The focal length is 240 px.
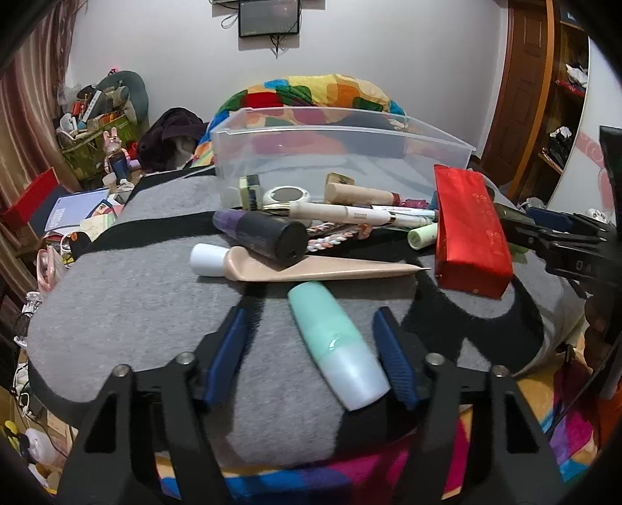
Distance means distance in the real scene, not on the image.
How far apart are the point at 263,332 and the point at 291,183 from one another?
138mm

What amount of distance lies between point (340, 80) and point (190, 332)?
3.281 feet

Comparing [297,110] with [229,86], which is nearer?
[297,110]

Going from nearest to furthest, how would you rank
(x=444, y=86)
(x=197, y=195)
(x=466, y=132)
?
(x=197, y=195) → (x=444, y=86) → (x=466, y=132)

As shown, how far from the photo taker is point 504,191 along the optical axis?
4.483 ft

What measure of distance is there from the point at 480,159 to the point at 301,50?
78.75 inches

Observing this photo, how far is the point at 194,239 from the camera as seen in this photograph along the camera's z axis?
175 millimetres

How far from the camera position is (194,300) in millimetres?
130

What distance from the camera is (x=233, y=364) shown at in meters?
0.086

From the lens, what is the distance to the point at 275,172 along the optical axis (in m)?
0.200

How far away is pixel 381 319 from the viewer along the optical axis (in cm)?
10.3

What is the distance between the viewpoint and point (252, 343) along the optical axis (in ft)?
0.363

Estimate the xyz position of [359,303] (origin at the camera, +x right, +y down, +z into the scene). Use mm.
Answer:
(27, 30, 133)

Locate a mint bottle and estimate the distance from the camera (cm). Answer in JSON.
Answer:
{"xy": [336, 342], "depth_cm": 9.9}

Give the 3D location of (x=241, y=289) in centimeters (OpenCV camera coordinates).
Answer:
(-4.2, 2.3, 13.8)

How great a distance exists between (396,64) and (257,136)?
190.0 centimetres

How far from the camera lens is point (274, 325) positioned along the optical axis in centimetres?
12.0

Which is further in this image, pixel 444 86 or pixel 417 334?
pixel 444 86
